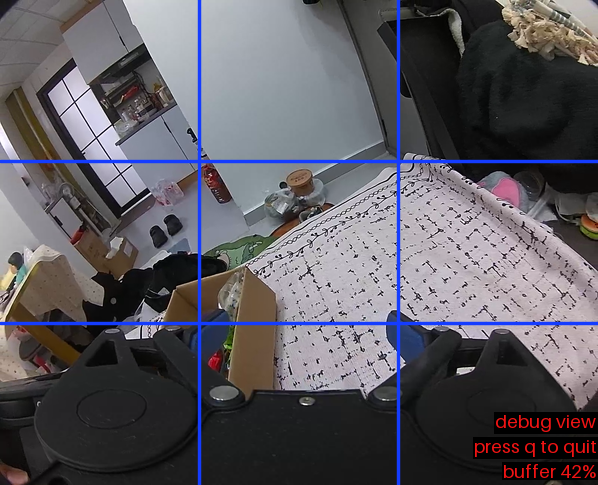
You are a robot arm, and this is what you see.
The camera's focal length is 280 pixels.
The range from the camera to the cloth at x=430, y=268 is 360mm.
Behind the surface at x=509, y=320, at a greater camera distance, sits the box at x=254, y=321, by 90mm.
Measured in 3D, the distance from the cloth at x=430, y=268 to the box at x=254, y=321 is 248mm.
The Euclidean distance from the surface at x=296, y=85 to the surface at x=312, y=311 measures 1182mm.
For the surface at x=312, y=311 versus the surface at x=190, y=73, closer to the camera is the surface at x=312, y=311.
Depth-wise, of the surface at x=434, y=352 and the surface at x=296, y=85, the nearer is the surface at x=434, y=352.
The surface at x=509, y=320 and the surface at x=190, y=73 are 1370mm apart.
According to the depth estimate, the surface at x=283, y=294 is 456mm from the camera.
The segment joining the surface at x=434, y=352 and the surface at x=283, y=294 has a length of 392mm.
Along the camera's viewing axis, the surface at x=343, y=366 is 327mm out.
